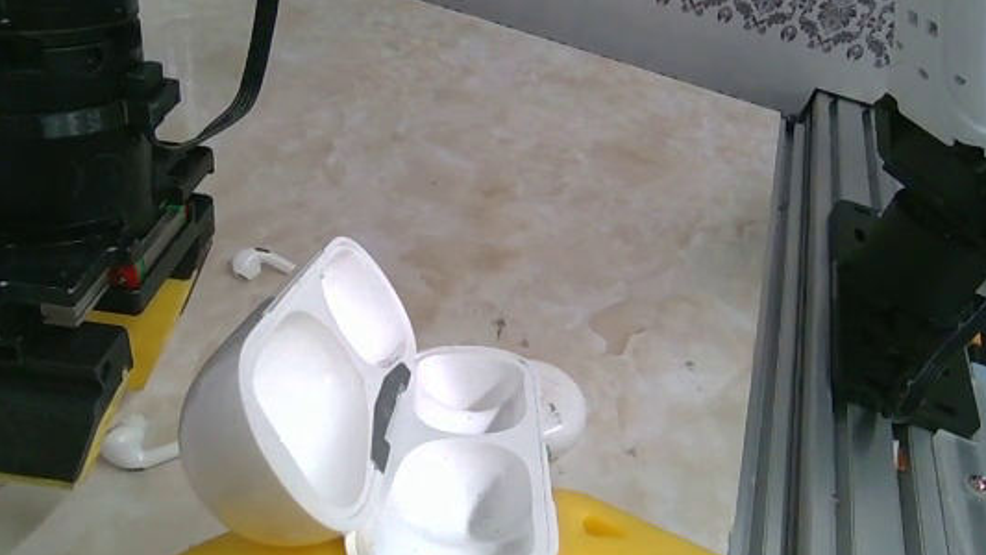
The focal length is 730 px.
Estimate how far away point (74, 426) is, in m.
0.202
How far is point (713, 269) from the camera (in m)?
0.443
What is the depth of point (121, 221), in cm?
20.9
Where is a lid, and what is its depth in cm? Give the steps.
Location: (293, 404)
Edges: (237, 330), (381, 474)
Span in pixels = sqrt((381 - 237)**2 + (474 - 330)**2) = 204 px
Actual span ~ 2.2 cm
Distance from the camera = focal length * actual span / span in pixels = 730 * 2.2 / 204 = 7.9 cm
